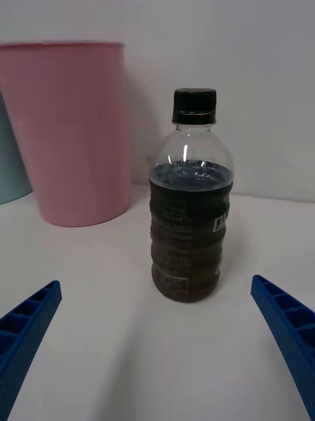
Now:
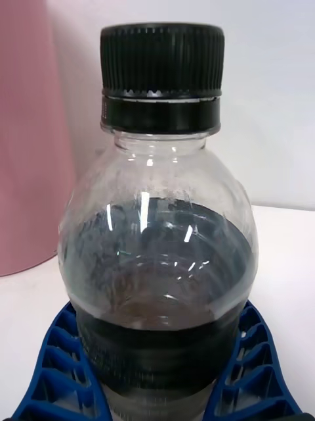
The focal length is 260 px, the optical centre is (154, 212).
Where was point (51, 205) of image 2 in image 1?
[115, 183]
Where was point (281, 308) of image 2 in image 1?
[263, 252]
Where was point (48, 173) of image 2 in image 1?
[115, 161]
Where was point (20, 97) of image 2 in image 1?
[107, 115]
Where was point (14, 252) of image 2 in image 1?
[90, 210]
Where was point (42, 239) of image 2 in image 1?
[107, 205]
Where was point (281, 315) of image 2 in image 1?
[262, 255]
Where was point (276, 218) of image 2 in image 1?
[274, 205]
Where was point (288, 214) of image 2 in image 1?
[284, 204]
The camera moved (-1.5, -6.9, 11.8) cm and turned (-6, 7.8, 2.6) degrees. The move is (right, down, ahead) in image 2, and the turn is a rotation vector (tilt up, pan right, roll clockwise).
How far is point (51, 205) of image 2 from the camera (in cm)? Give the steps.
Same point in image 1: (115, 183)
Lens distortion: small
With the camera's turn undone = (115, 183) rotated by (6, -7.8, -2.6) degrees = (75, 156)
Shift in y = 156 - 205 = -49 px
Pixels from centre = 156 - 212 = -56 px
Depth = (focal length × move down - pixels from centre × move ahead) / shift = (260 × (-6.9) - (-56) × 11.8) / (-49) = (-1794 - (-660.8)) / (-49) = -1133.2 / (-49) = 23.1 cm
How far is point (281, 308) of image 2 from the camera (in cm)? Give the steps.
Same point in image 1: (263, 252)
Lens distortion: small
With the camera's turn undone = (263, 252) rotated by (6, -7.8, -2.6) degrees = (224, 219)
Shift in y = 219 - 308 = -89 px
Pixels from centre = 219 - 212 = 7 px
Depth = (focal length × move down - pixels from centre × move ahead) / shift = (260 × (-6.9) - 7 × 11.8) / (-89) = (-1794 - 82.6) / (-89) = -1876.6 / (-89) = 21.1 cm
